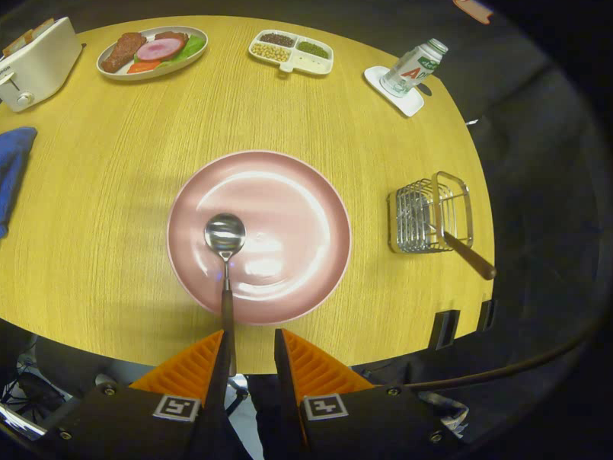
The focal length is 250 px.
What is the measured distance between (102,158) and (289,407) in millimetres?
343

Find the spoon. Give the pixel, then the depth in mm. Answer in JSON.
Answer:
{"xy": [225, 257], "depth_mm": 243}

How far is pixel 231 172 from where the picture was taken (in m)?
0.259

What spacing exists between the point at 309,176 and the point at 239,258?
0.136 meters

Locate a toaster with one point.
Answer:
[33, 63]

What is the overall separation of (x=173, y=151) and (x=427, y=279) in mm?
428

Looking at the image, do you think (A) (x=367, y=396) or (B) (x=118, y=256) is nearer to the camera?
(A) (x=367, y=396)

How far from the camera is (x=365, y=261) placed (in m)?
0.323

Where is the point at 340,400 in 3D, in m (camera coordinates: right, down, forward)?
(0.017, 0.070, 0.067)

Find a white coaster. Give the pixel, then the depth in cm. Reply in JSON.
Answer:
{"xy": [394, 94], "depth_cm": 42.3}

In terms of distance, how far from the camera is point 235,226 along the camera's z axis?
25.0 cm

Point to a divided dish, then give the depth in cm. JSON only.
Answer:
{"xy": [292, 52], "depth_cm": 34.1}

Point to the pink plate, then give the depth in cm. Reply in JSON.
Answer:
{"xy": [295, 204], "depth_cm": 28.9}

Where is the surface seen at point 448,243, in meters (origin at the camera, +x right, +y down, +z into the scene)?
(0.158, 0.016, 0.235)

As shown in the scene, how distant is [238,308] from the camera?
24.2cm

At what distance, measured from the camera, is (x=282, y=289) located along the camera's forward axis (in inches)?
10.55

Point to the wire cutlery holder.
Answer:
(422, 218)

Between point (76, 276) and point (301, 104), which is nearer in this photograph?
point (76, 276)

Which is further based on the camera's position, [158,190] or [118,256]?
[158,190]

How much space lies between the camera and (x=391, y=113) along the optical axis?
1.350 feet

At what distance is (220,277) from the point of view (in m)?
0.243

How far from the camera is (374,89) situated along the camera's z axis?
415 millimetres

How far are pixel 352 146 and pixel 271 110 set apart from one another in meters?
0.136
